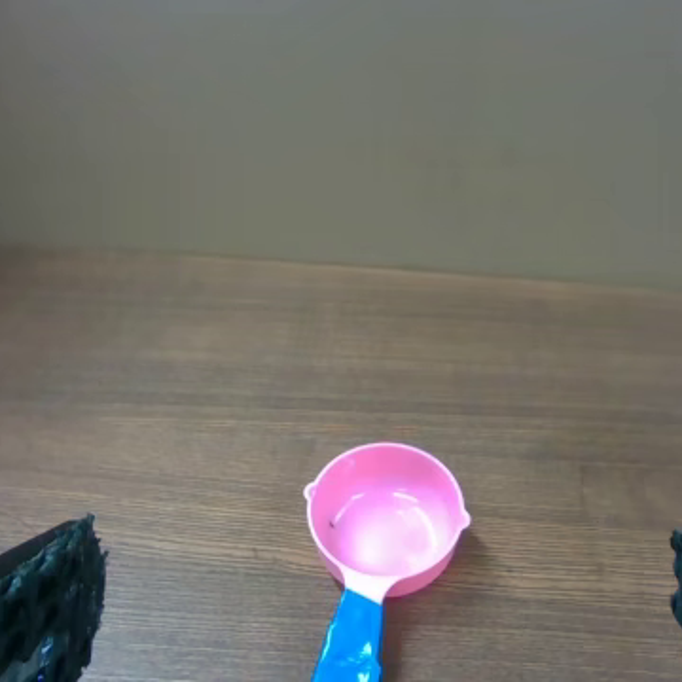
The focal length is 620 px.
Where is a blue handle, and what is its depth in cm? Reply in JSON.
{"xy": [349, 654], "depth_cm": 24.1}
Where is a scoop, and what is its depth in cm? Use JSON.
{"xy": [387, 501], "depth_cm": 32.6}
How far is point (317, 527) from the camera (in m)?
0.289
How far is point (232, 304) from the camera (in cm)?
54.7
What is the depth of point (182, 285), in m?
0.578
